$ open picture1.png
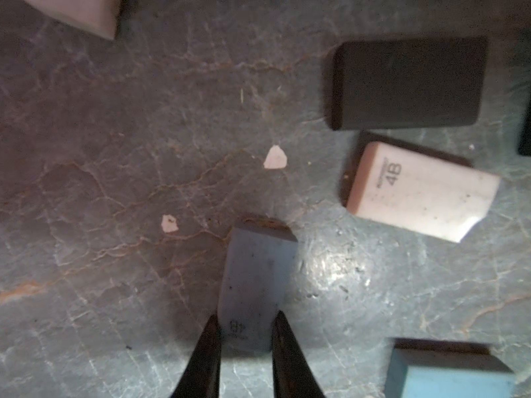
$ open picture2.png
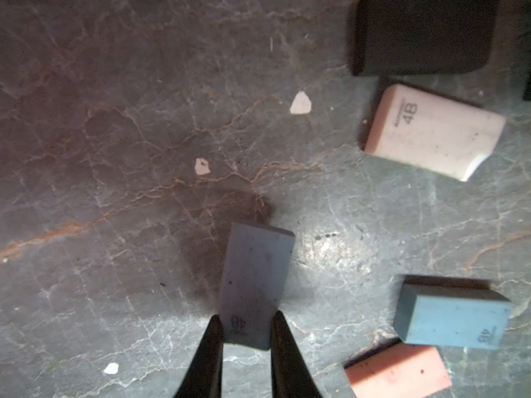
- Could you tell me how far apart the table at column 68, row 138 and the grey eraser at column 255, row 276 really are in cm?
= 9.6
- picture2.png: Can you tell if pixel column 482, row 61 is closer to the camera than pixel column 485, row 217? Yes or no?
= yes
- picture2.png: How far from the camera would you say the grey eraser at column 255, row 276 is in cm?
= 8.4
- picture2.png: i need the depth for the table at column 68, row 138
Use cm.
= 8.8
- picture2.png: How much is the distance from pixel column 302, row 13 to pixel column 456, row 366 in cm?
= 17.9
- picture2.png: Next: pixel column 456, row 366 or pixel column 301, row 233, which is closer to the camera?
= pixel column 301, row 233
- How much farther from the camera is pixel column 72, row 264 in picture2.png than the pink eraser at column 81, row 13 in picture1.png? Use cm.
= 3.8
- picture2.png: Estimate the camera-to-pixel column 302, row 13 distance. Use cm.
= 8.7
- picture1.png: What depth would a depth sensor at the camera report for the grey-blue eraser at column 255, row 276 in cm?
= 8.3
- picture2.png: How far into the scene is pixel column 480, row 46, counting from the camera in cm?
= 8.6
